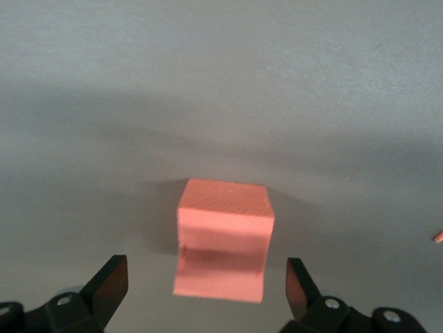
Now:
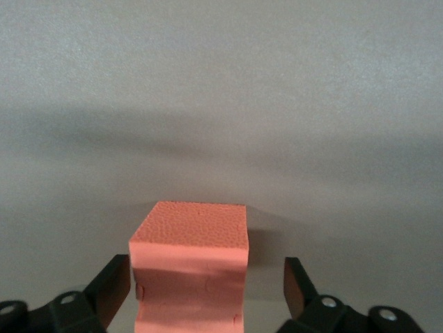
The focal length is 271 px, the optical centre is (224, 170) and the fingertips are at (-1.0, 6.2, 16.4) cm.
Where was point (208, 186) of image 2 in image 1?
[234, 168]
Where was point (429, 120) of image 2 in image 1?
[424, 123]
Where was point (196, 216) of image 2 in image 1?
[226, 191]
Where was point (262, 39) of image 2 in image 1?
[283, 42]
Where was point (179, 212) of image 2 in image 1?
[211, 188]
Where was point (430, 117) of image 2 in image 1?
[425, 120]
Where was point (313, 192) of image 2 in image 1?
[322, 178]
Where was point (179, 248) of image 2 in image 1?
[218, 215]
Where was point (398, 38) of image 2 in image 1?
[405, 52]
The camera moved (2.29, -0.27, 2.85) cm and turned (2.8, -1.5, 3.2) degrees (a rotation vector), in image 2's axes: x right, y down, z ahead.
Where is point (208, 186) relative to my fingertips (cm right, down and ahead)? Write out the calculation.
In image 1: (234, 168)
Lens distortion: small
Corrected for the turn = (234, 168) rotated by (-2.8, 1.5, -3.2) degrees = (241, 180)
Disparity in x = 241 - 208 = 33 px
Pixels from centre = 241 - 224 = 17 px
Depth = (focal length · move right - pixels from centre · move ahead) / disparity = (271 · 2.29 - 17 · 2.85) / 33 = (620.59 - 48.45) / 33 = 572.14 / 33 = 17.3 cm
Right of the camera = (x - centre x) · depth / focal length = (208 - 224) · 17.3 / 271 = -1.0 cm
Down from the camera = (y - centre y) · depth / focal length = (186 - 170) · 17.3 / 271 = 1.0 cm
From the fingertips = (right, down, depth) - fingertips = (-1.0, 1.0, 17.3) - (-1.0, 6.2, 16.4) = (0.0, -5.2, 0.9) cm
Would closing now pinch that exact spot? no
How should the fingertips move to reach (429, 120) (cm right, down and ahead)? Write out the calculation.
In image 1: (424, 123)
Lens distortion: small
Corrected for the turn = (424, 123) rotated by (-2.8, 1.5, -3.2) degrees = (431, 124)
Disparity in y = 124 - 120 = 4 px, too small to triangulate
Estimated depth ≈ 16.0 cm
Right of the camera ≈ 12.3 cm
Down from the camera ≈ -3.0 cm
From the fingertips = (right, down, depth) - fingertips = (12.3, -3.0, 16.0) - (-1.0, 6.2, 16.4) = (13.3, -9.2, -0.4) cm
Would closing now pinch that exact spot? no
